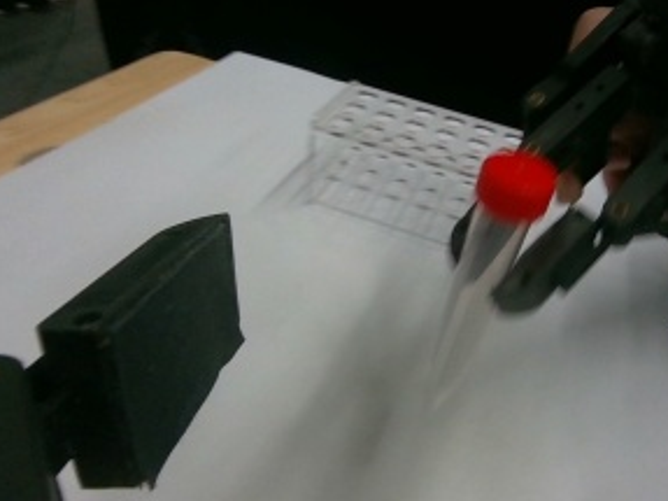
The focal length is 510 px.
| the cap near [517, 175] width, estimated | 20 mm |
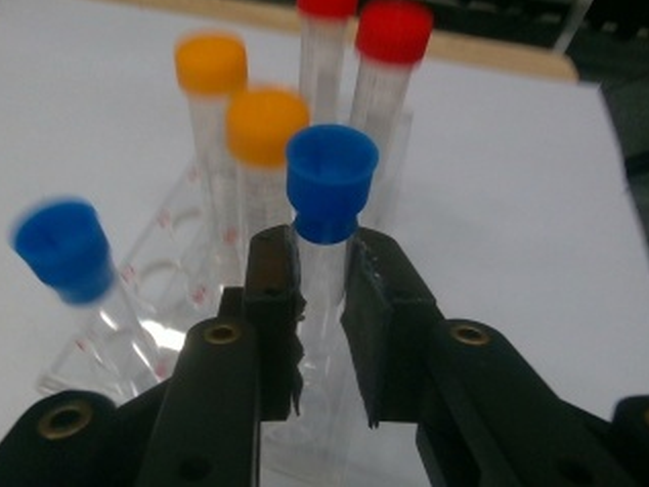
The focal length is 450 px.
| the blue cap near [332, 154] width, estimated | 13 mm |
